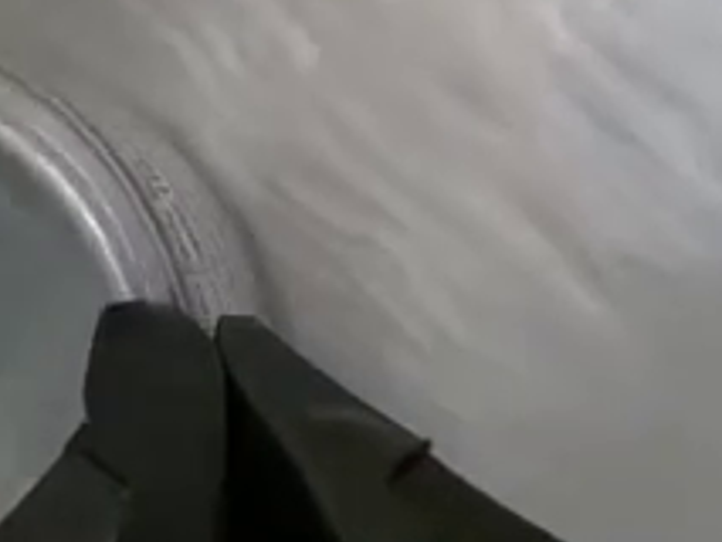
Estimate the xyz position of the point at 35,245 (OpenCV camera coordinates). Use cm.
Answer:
(-3.7, -0.3, 11.9)

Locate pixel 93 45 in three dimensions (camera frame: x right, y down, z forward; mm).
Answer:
(-33, -28, 132)

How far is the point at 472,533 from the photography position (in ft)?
0.224

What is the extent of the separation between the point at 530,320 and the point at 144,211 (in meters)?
0.042

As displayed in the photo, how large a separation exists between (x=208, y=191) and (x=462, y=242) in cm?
3.0

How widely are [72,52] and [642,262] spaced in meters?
0.070

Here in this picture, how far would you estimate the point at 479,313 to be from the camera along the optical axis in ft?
0.393

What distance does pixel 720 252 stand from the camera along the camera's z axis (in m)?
0.112

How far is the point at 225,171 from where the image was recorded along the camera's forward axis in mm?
128

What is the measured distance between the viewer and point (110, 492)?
2.69 inches

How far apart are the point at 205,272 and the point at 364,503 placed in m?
0.056

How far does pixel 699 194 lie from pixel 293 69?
0.142 ft

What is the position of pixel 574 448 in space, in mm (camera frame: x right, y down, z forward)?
(20, 17, 118)

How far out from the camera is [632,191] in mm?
114

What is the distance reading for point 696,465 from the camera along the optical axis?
0.114 m

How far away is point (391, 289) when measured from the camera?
12.2 centimetres

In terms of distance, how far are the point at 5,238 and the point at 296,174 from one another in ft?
0.112

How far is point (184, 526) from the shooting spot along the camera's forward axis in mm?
66
